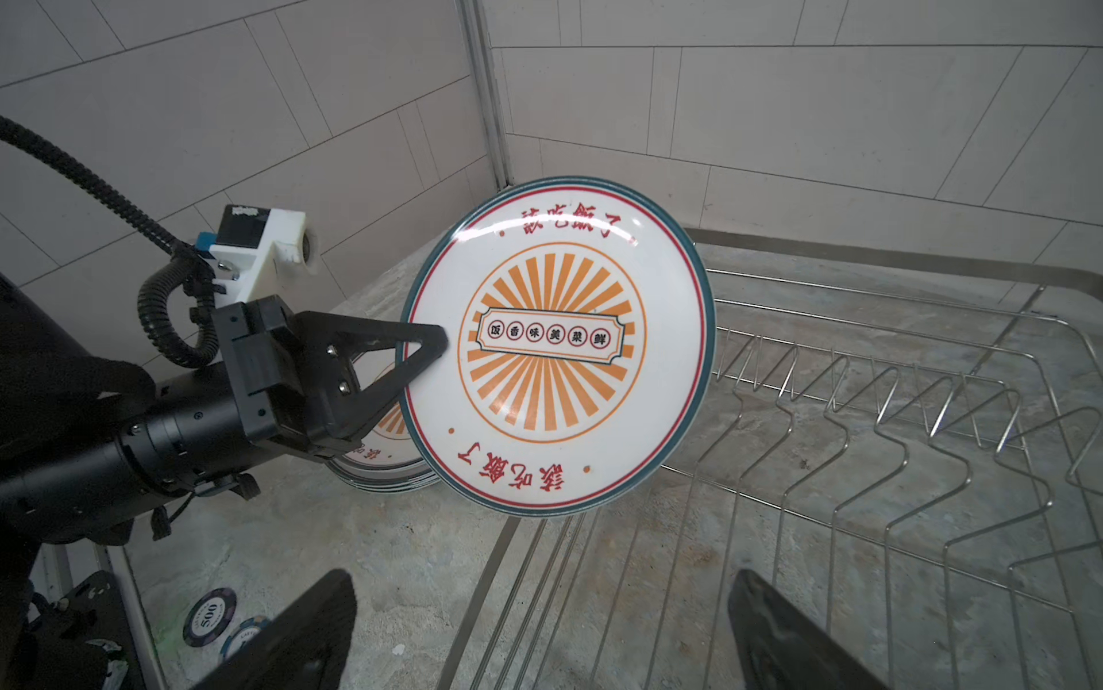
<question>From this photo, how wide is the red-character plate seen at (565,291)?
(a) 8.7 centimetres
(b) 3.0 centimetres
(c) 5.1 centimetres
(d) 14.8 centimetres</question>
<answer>(d) 14.8 centimetres</answer>
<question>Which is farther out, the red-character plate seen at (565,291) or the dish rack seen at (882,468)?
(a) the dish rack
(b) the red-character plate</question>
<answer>(a) the dish rack</answer>
